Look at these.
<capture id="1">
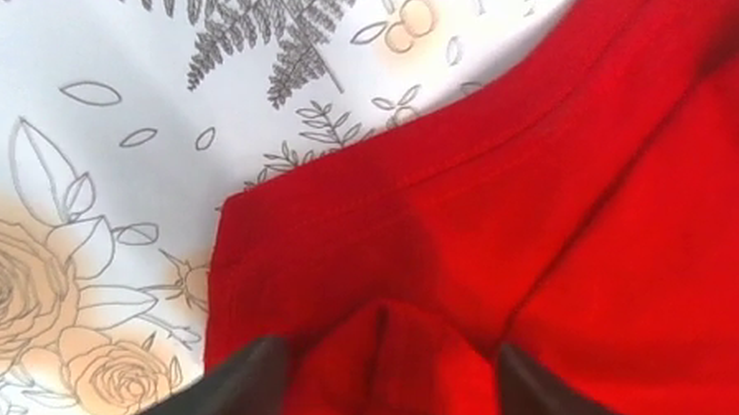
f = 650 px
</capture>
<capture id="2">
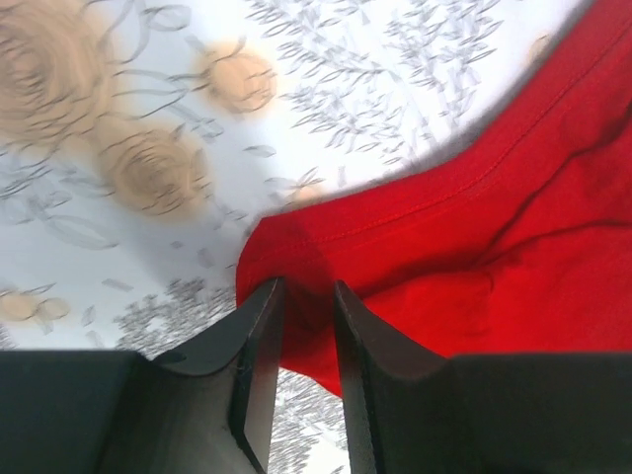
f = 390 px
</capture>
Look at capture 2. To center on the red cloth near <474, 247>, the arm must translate right.
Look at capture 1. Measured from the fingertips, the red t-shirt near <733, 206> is 11 cm away.
